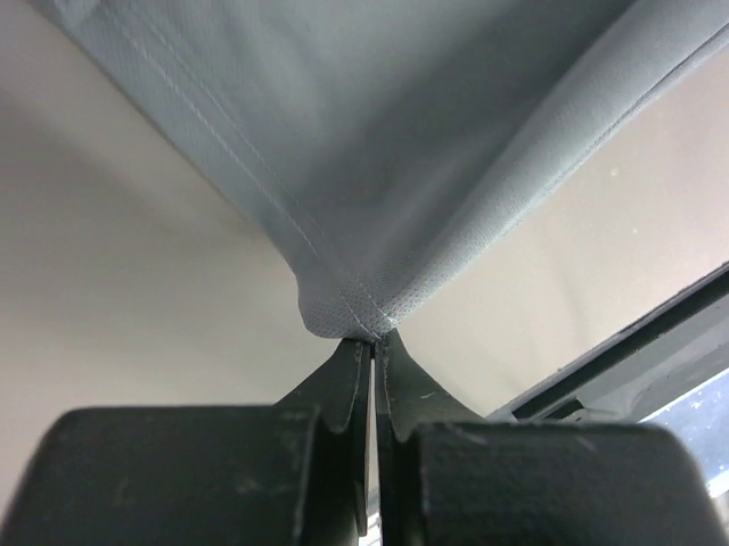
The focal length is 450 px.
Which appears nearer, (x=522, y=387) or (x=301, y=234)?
(x=301, y=234)

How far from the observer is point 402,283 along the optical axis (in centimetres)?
13.7

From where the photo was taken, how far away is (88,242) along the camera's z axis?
0.16m

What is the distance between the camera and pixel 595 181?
218 millimetres

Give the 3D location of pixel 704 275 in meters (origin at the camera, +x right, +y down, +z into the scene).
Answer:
(0.234, 0.001, 0.308)

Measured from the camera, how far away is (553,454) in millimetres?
32

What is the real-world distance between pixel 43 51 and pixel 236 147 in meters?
0.06

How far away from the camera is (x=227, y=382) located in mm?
221

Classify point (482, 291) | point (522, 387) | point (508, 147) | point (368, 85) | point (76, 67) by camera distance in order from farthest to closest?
point (522, 387)
point (482, 291)
point (508, 147)
point (368, 85)
point (76, 67)

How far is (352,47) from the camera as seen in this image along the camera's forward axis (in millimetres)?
143

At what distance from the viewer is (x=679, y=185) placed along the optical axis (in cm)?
24.1

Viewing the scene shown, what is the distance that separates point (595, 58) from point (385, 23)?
0.08 meters

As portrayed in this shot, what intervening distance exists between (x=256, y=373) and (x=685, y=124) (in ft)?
0.80

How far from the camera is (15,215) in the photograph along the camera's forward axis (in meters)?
0.14

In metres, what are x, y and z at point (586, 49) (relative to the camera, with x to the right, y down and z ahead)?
(0.081, -0.085, 0.166)

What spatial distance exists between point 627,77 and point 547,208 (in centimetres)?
6.6

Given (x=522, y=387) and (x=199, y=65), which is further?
(x=522, y=387)

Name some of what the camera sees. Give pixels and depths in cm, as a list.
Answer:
- shirt (342,312): 13.0 cm
